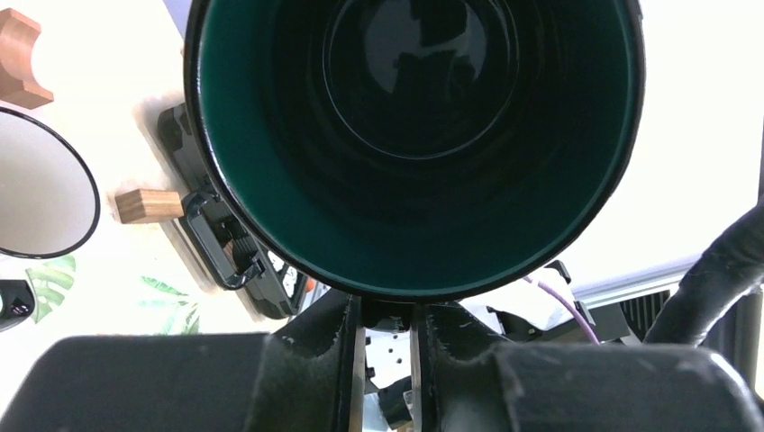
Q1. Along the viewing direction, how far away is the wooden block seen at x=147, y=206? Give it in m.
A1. 0.396 meters.

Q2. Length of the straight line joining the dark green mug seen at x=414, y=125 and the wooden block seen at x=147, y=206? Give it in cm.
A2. 36.1 centimeters.

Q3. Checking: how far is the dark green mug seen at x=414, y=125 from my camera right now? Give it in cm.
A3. 14.5 centimeters.

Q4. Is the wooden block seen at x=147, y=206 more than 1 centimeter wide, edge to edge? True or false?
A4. True.

